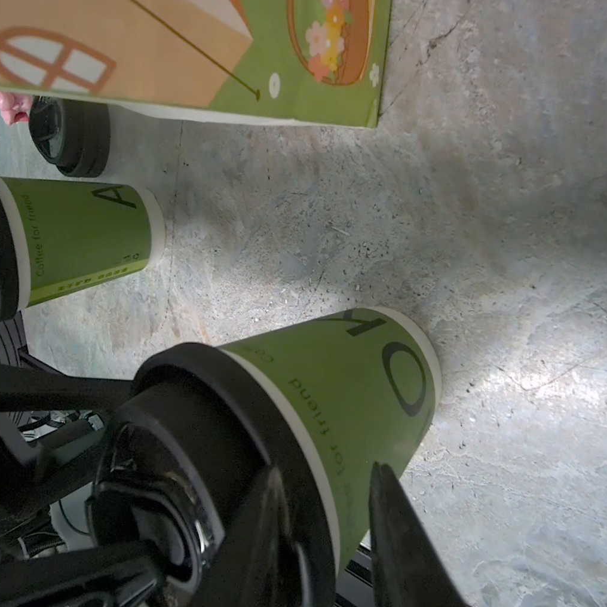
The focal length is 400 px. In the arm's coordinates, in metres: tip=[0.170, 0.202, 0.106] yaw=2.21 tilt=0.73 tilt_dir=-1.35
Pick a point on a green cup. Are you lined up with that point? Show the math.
Green cup: at (38, 239)
Where the gripper would land, going straight down: (319, 487)
Offset right in the image ≈ -0.231 m
Offset up in the image ≈ 0.031 m
Image right, in the arm's axes = (cos(yaw), sin(yaw)) = (cos(2.21), sin(2.21)) = (-0.597, 0.803)
Image up, in the arm's axes = (-sin(yaw), cos(yaw)) = (-0.803, -0.597)
Move = offset right × image right + offset up × image up = -0.231 × (-0.597, 0.803) + 0.031 × (-0.803, -0.597) = (0.113, -0.204) m
New position = tip + move = (0.170, 0.202) + (0.113, -0.204) = (0.283, -0.002) m
Distance to move = √(0.113² + (-0.204)²) = 0.233 m
Lined up (within 0.02 m)? 0.233 ≥ 0.02, so no
